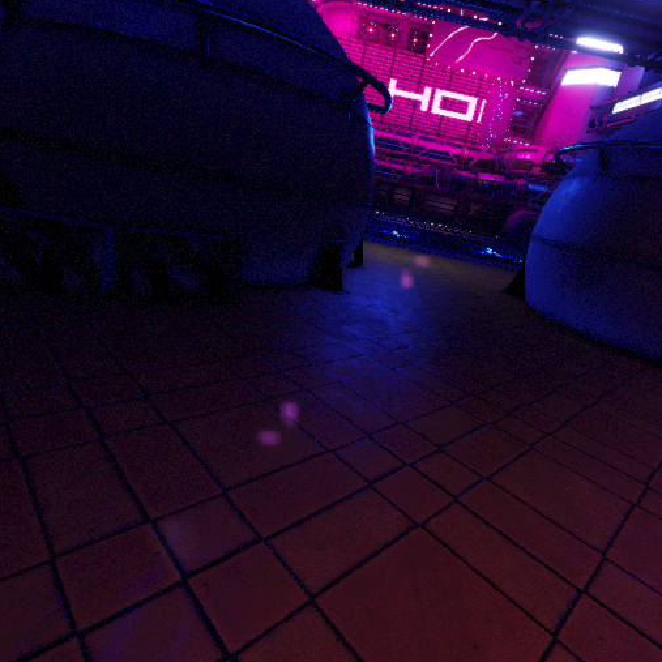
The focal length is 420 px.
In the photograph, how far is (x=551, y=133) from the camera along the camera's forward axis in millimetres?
38055

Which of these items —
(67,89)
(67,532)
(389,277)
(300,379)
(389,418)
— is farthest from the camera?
(389,277)

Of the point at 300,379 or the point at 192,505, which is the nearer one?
the point at 192,505

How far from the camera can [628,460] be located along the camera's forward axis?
12.7 ft

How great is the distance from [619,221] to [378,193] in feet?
129

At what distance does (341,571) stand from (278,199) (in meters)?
5.76

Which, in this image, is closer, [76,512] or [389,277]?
[76,512]

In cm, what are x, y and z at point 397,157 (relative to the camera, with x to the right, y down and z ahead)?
(716, -1820, 4382)

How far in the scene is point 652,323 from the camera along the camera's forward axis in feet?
24.1

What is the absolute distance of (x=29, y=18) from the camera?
20.1 ft

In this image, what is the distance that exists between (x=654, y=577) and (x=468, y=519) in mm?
1191

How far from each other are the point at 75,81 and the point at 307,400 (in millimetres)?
5471

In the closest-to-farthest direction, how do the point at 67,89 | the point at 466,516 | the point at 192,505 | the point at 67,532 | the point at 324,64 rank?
the point at 67,532 < the point at 192,505 < the point at 466,516 < the point at 67,89 < the point at 324,64

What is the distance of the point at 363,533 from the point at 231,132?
18.9 feet

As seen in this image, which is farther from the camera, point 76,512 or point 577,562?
point 577,562

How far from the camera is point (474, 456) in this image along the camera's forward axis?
3489 millimetres

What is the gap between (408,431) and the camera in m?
3.70

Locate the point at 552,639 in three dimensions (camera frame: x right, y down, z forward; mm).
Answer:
(1127, 1559, 2019)

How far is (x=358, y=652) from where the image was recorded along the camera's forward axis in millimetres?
1838

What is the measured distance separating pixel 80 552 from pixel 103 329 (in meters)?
3.02

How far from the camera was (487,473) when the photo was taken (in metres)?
3.28

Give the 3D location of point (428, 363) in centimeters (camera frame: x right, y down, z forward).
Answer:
(130, 43, 540)

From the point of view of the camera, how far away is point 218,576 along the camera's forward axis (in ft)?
6.87
